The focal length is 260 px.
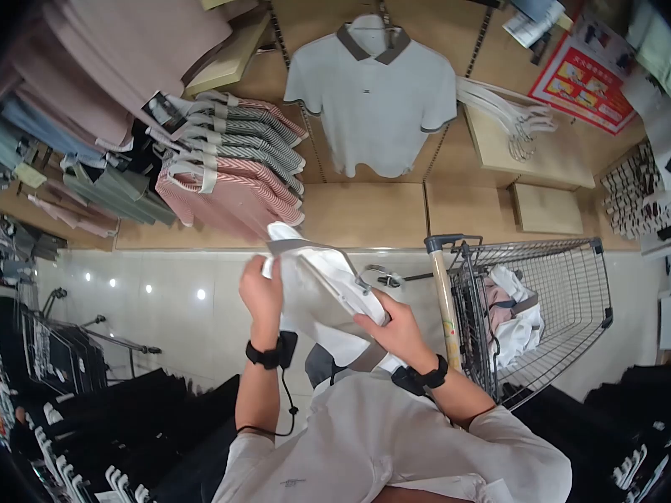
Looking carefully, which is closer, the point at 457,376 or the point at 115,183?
the point at 457,376

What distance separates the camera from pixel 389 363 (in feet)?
1.410

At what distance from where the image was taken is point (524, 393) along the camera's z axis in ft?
1.719

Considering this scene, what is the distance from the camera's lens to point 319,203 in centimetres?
144.8

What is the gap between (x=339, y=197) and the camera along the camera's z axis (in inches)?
57.06

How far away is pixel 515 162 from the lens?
63.7 centimetres

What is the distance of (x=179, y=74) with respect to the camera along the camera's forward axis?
32.2 cm

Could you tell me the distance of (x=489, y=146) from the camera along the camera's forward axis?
650mm

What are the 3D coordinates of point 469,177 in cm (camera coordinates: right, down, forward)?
(78.6, -43.6, 132.6)

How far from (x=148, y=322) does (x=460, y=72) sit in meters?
2.378

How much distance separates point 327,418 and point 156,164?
1067 mm

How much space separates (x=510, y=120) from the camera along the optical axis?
603 millimetres

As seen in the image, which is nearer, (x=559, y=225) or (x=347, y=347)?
(x=347, y=347)

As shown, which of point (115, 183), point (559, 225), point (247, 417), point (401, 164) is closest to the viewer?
point (247, 417)

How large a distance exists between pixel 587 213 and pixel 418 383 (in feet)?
6.151

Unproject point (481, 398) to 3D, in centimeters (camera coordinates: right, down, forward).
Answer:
(24.7, 25.4, 33.6)

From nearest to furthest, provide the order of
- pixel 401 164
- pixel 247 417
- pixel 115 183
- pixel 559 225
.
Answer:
pixel 247 417
pixel 115 183
pixel 401 164
pixel 559 225

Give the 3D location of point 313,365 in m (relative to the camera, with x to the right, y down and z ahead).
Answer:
(-0.065, 0.328, 0.690)

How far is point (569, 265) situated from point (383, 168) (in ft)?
3.253

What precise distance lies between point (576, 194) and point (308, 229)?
1.857 metres

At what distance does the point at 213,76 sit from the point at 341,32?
1.153ft

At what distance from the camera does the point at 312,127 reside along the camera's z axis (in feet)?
3.211

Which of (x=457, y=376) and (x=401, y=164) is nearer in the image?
(x=457, y=376)
